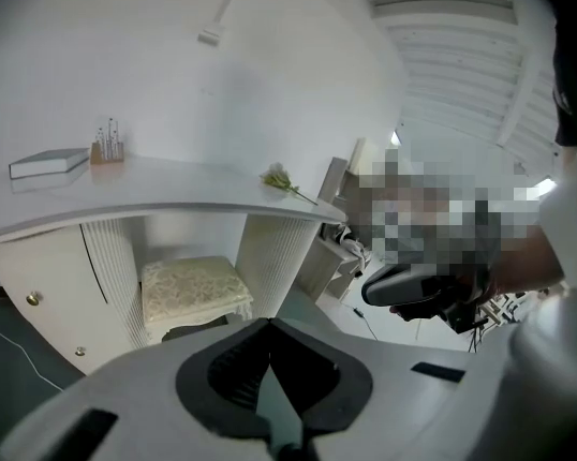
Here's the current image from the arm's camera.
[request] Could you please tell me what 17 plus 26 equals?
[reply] 17 plus 26 equals 43.
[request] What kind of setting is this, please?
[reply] An indoor room with white walls.
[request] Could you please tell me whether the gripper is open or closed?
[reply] It looks open.
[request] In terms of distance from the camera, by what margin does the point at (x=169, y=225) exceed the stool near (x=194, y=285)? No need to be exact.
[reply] 22 cm
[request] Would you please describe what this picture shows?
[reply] A wide-angle view past a dark gripper shows a pale curved desk with a book, a small holder and a flower on it, a cushioned seat beneath, and a person's arm with a black device at the right, partly hidden by pixelation.
